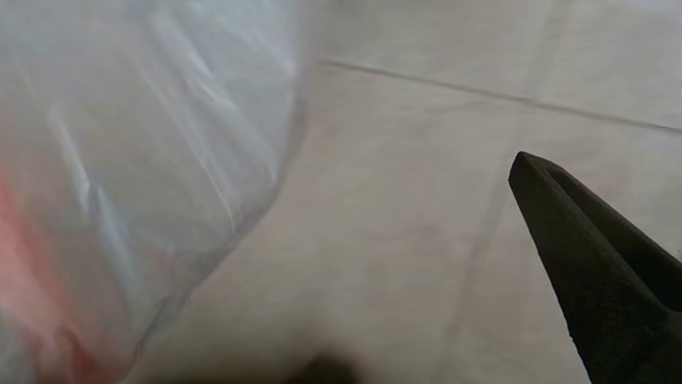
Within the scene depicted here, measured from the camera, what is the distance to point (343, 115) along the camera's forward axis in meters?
0.417

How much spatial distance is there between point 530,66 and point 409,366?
28.8 centimetres

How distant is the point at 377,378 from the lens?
49.3 cm

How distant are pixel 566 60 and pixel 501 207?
12.1cm

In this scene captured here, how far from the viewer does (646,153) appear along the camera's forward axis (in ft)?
1.180

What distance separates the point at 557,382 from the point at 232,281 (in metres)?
0.308

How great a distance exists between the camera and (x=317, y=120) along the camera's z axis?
0.418m

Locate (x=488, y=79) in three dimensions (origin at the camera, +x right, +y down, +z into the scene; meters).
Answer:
(0.112, -0.087, 0.389)

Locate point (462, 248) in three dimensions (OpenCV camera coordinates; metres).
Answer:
(0.100, 0.047, 0.425)

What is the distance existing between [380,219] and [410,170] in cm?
5.0

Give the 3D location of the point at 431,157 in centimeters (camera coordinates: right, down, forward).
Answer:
(7.3, -2.9, 41.6)

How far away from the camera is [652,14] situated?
332mm

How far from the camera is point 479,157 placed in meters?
0.409

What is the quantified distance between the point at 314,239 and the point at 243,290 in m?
0.101

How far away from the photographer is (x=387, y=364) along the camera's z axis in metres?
0.483

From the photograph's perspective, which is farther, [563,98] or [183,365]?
[183,365]

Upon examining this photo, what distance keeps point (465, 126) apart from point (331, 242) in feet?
0.494

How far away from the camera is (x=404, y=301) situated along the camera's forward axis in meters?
0.452

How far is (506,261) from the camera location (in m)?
0.420

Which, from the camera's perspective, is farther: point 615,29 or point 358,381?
point 358,381
